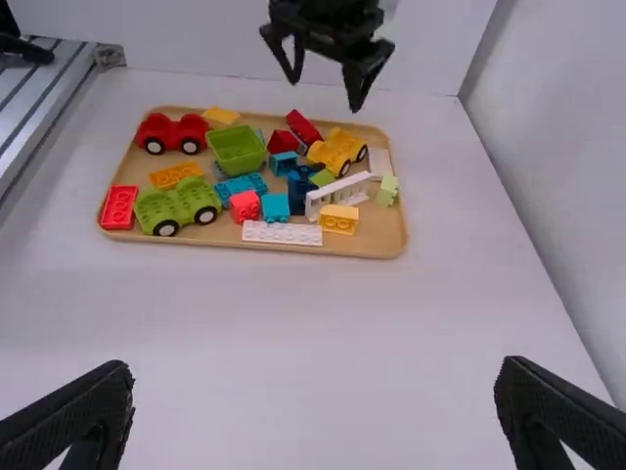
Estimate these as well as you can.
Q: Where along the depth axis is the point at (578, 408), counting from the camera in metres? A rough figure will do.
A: 0.07 m
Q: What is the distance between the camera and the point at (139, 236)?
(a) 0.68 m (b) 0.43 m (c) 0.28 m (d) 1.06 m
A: b
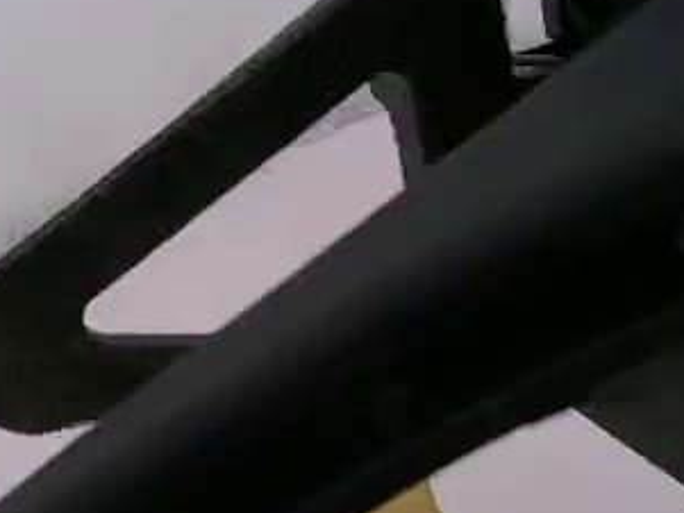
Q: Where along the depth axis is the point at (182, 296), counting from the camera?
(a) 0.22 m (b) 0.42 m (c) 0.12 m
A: b
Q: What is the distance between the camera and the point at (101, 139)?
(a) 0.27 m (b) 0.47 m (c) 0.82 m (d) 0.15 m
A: b
